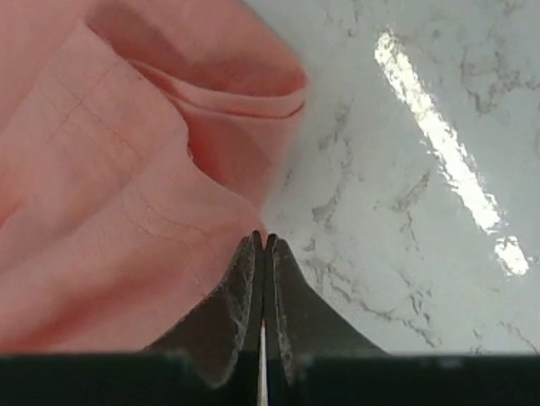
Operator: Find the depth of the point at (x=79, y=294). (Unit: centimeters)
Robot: ~19 cm.
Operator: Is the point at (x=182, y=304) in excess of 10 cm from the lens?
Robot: Yes.
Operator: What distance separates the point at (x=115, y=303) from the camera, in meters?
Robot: ~0.20 m.
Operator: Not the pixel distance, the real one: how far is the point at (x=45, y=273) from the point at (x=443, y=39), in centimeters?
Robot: ~15 cm.
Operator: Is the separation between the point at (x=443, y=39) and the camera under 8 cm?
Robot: No.
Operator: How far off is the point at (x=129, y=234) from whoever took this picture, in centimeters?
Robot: ~18 cm.
